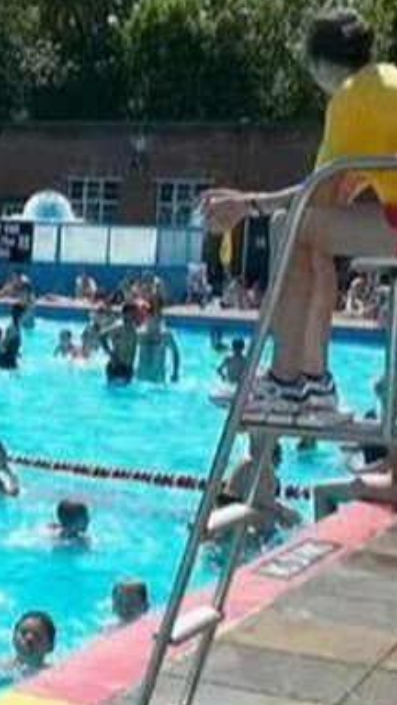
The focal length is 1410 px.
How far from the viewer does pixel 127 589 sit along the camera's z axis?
30.0 ft

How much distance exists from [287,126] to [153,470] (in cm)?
2799

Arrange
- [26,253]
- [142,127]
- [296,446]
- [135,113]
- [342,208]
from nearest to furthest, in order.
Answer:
[342,208], [296,446], [26,253], [142,127], [135,113]

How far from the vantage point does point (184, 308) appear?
35.2 meters

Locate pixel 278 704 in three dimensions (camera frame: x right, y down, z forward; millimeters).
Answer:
(286, 1257, 5022)

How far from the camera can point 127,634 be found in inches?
226

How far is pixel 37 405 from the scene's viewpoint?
2143cm

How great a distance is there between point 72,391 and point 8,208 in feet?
85.3

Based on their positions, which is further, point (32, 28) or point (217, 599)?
point (32, 28)

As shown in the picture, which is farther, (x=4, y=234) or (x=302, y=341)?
(x=4, y=234)

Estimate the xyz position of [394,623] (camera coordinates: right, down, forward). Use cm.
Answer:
(86, 119, 620)

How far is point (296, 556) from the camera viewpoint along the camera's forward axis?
7385 millimetres

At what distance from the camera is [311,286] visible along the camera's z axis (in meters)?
4.25

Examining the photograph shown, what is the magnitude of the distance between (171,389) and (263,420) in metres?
18.7

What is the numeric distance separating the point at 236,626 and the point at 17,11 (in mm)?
54640

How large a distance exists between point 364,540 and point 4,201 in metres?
41.2

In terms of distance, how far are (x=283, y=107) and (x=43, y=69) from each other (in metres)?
10.3

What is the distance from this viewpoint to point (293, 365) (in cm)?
425

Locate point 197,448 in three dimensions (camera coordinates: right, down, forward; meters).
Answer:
(-0.01, 1.26, 18.60)

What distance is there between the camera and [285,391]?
4.20 meters

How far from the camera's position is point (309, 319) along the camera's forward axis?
4251 mm

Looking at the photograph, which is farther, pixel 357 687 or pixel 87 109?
pixel 87 109

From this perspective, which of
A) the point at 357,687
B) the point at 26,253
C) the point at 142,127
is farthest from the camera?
the point at 142,127
